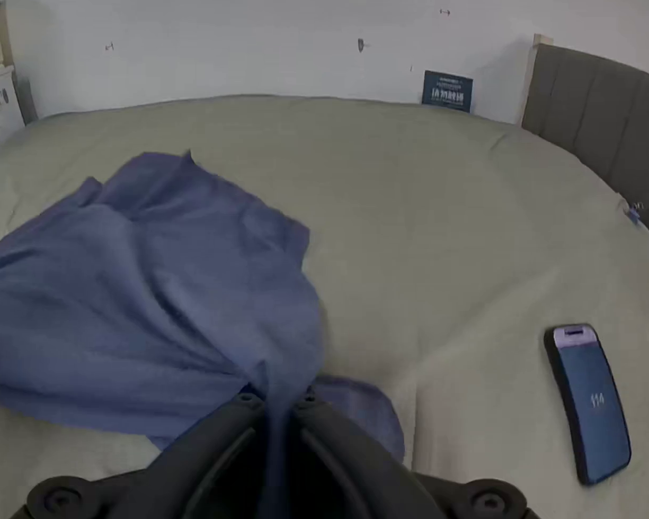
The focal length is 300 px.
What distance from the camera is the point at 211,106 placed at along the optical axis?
77.9cm

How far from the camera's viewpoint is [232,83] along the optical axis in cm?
91.5

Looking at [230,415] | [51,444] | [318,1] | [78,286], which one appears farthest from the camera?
[318,1]

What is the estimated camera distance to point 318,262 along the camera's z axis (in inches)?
11.08

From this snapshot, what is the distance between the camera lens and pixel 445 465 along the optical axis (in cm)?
15.6

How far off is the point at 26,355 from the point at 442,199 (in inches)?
18.38

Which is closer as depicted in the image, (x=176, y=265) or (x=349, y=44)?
(x=176, y=265)

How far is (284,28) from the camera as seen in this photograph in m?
0.787

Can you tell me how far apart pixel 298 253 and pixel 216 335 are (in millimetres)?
125

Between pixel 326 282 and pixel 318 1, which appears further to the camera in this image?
pixel 318 1

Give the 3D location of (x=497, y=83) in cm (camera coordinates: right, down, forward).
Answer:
(62.8, -59.8, 83.5)

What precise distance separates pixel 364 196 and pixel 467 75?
841mm

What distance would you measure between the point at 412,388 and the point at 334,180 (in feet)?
0.962

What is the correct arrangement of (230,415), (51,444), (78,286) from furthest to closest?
(78,286)
(51,444)
(230,415)

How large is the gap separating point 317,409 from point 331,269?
19.2cm

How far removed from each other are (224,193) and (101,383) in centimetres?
21.9

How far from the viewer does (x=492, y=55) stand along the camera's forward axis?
2.538 ft

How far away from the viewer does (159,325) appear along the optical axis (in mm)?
179

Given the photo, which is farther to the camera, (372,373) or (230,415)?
(372,373)

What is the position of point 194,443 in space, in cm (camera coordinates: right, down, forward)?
(-3.2, 4.9, 6.4)

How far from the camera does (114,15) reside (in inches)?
27.43

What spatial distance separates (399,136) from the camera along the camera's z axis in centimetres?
57.5

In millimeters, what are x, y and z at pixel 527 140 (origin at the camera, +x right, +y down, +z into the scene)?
(547, -302, 645)
